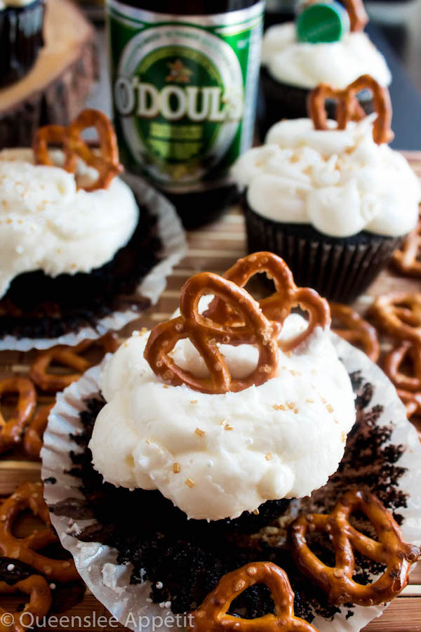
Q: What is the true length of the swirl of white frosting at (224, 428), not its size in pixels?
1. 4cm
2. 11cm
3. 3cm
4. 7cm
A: 4
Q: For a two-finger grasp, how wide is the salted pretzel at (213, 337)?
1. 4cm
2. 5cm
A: 1
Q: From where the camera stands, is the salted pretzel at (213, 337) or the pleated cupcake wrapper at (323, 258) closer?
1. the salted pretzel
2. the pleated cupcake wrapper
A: 1
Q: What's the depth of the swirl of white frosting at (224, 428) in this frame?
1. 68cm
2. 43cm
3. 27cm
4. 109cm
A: 3
